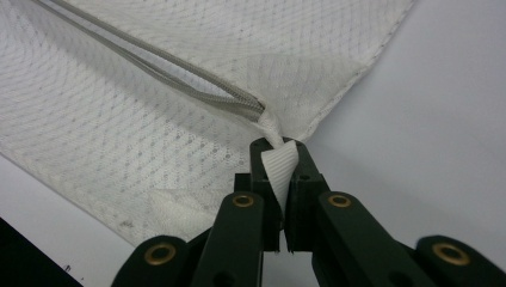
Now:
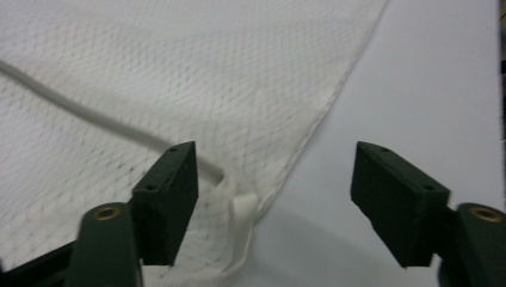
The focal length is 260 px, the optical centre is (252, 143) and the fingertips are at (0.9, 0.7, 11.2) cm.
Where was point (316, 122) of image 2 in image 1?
[357, 76]
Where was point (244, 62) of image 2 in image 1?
[277, 7]
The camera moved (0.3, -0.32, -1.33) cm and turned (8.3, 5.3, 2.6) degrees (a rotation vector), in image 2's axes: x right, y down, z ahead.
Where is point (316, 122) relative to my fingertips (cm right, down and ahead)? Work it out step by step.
Same point in image 1: (357, 76)
Lens distortion: small
Corrected for the turn = (357, 76) rotated by (-8.3, -5.3, -2.6) degrees = (325, 113)
Shift in x = 325 - 316 = 9 px, too small to triangulate
Depth ≈ 17.6 cm
Right of the camera = (x - centre x) * depth / focal length = (316 - 252) * 17.6 / 260 = 4.3 cm
Down from the camera = (y - centre y) * depth / focal length = (122 - 143) * 17.6 / 260 = -1.4 cm
From the fingertips = (right, down, depth) - fingertips = (4.3, -1.4, 17.6) - (0.9, 0.7, 11.2) = (3.4, -2.1, 6.4) cm
Is that point where the fingertips would close? no
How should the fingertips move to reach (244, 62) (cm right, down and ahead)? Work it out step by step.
Same point in image 1: (277, 7)
Lens distortion: small
Corrected for the turn = (277, 7) rotated by (-8.3, -5.3, -2.6) degrees = (247, 52)
Shift in y = 52 - 62 = -10 px
Pixels from centre = 52 - 143 = -91 px
Depth = (focal length * move down - pixels from centre * move ahead) / shift = (260 * (-0.32) - (-91) * (-1.33)) / (-10) = (-83.2 - 121.03) / (-10) = -204.23 / (-10) = 20.4 cm
Right of the camera = (x - centre x) * depth / focal length = (244 - 252) * 20.4 / 260 = -0.6 cm
Down from the camera = (y - centre y) * depth / focal length = (62 - 143) * 20.4 / 260 = -6.4 cm
From the fingertips = (right, down, depth) - fingertips = (-0.6, -6.4, 20.4) - (0.9, 0.7, 11.2) = (-1.5, -7.1, 9.2) cm
Is that point where the fingertips would close? no
